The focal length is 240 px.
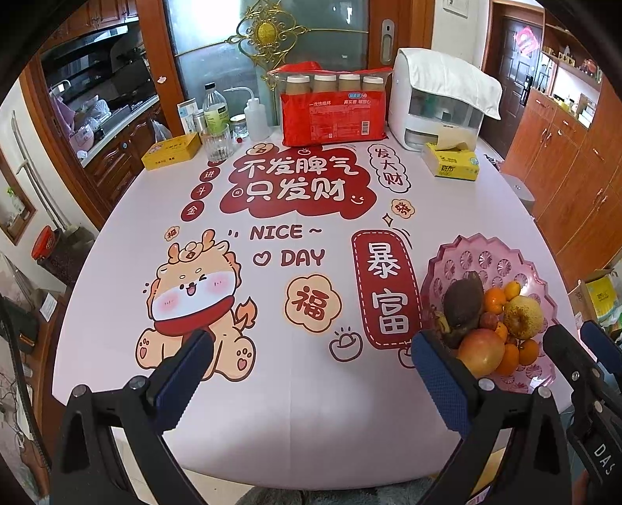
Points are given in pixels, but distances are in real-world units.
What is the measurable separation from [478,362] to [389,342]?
0.126m

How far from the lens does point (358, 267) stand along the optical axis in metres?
0.371

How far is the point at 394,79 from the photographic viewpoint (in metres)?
0.505

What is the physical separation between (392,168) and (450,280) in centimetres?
32.9

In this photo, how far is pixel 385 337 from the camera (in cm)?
30.2

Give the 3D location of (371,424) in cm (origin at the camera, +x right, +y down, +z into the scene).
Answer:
(7.5, 21.0, 23.3)

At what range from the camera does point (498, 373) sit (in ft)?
0.740

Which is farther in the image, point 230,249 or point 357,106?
point 357,106

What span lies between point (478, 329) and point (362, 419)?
0.593ft

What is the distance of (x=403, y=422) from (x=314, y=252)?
28.8 cm

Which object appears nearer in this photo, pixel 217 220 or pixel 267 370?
pixel 267 370

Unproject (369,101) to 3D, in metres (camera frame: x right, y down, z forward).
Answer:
(0.151, -0.393, 0.525)

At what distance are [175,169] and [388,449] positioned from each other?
78.1cm

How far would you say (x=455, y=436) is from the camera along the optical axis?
0.205 meters

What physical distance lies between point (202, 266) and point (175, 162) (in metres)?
0.437

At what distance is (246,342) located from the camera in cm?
30.4

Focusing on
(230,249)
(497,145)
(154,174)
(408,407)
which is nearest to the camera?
(408,407)

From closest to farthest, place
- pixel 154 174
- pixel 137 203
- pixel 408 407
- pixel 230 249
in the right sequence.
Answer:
pixel 408 407 → pixel 230 249 → pixel 137 203 → pixel 154 174

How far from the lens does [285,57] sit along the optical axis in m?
0.543

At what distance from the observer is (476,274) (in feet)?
1.008

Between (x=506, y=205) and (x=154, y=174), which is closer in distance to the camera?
(x=506, y=205)

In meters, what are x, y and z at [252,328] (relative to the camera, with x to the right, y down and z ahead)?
(-0.081, 0.105, 0.316)

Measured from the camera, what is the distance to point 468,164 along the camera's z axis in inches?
18.91
